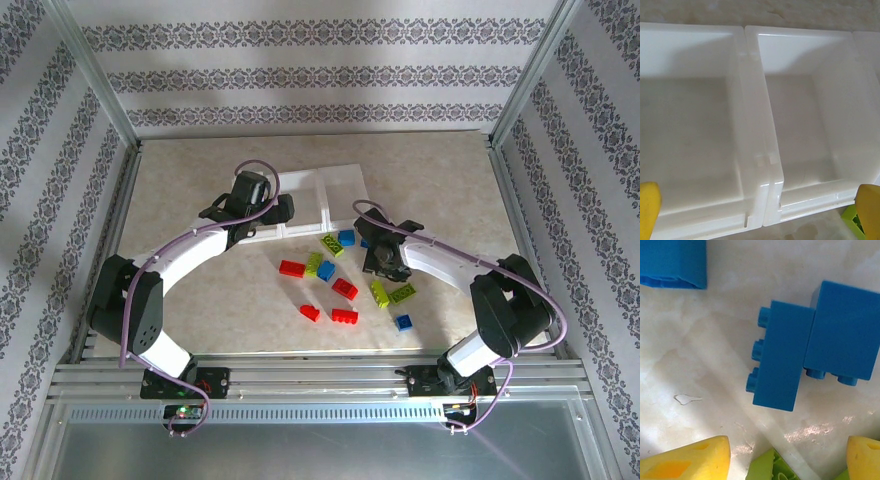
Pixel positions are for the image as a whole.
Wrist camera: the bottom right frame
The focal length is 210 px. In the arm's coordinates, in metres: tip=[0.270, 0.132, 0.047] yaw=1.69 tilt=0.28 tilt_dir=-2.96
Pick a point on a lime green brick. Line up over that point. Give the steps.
Lime green brick: at (771, 478)
Spot straight below the gripper: (789, 412)
Offset right in the picture ≈ -0.010 m
Offset up in the picture ≈ -0.032 m
Picture right, in the arm's axes = (cos(yaw), sin(yaw)) = (cos(1.69), sin(1.69)) = (-0.119, 0.993)
Picture up, in the arm's axes = (-sin(yaw), cos(yaw)) = (-0.993, -0.119)
Move = offset right × picture right + offset up × picture up = -0.010 × (-0.119, 0.993) + (-0.032) × (-0.993, -0.119) = (0.033, -0.006) m
Target = tip + move = (0.270, 0.132) + (0.033, -0.006) = (0.303, 0.126) m
Distance to move = √(0.033² + (-0.006)²) = 0.034 m
Lined up to begin with (within 0.02 m)? 0.034 ≥ 0.02, so no
